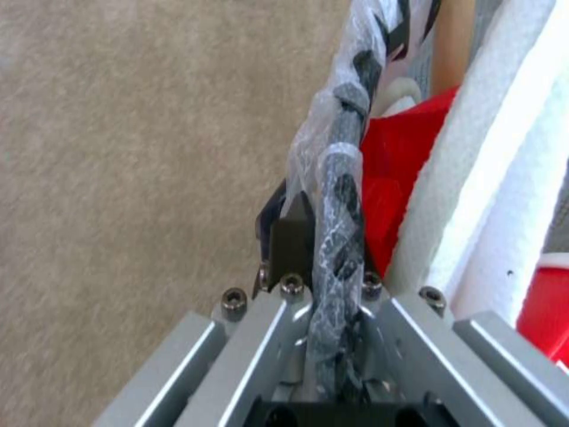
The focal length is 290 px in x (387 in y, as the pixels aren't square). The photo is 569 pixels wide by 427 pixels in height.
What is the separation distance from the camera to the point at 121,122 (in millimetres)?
448

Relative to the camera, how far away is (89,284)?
0.384 m

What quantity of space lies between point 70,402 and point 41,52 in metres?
0.398

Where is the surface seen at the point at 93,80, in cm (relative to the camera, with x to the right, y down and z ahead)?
(-30.3, -16.1, 45.7)

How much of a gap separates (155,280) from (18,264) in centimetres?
17.0

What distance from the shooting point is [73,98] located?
443 mm

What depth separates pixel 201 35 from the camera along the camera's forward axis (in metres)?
0.521

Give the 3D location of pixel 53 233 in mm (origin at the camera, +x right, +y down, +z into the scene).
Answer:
(-313, 19, 389)

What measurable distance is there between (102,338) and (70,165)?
0.636 ft

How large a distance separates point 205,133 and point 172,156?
0.200 ft

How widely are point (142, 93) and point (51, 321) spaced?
0.918 ft

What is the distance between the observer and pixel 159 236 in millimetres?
418

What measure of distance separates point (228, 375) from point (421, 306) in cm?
5.8

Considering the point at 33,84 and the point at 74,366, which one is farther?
the point at 33,84

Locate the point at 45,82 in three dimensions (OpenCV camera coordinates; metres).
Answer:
(-0.367, -0.153, 0.440)

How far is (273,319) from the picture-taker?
0.086m

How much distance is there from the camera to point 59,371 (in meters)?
0.355

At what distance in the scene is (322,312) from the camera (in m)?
0.100

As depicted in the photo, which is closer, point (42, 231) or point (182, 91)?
point (42, 231)

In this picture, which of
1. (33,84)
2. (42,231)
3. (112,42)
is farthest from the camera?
(112,42)

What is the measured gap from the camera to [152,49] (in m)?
0.494

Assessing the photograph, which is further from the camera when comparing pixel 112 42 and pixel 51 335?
pixel 112 42

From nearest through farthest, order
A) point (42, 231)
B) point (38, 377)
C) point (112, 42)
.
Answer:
point (38, 377) → point (42, 231) → point (112, 42)
